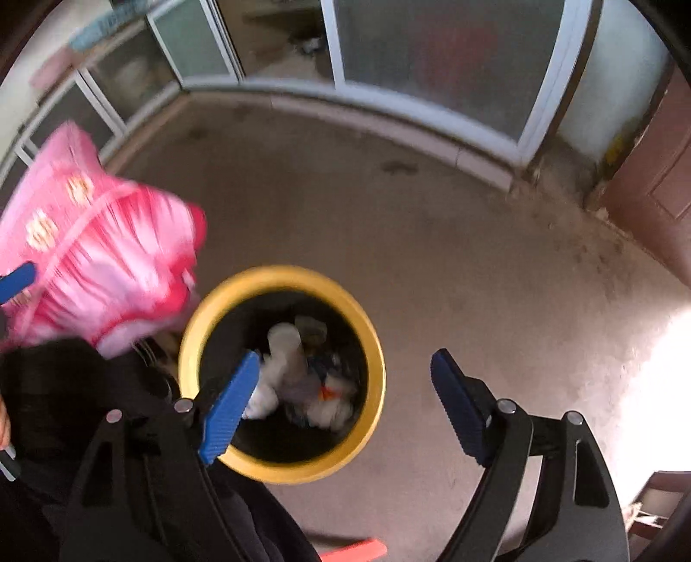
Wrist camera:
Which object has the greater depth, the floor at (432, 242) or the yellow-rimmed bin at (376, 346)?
The floor.
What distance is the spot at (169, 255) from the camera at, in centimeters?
39.3cm.
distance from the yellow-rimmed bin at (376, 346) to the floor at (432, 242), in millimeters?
425mm.
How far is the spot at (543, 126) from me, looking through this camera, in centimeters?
39.7cm.
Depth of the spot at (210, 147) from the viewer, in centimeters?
89.8cm.
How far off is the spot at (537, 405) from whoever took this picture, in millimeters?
463mm.
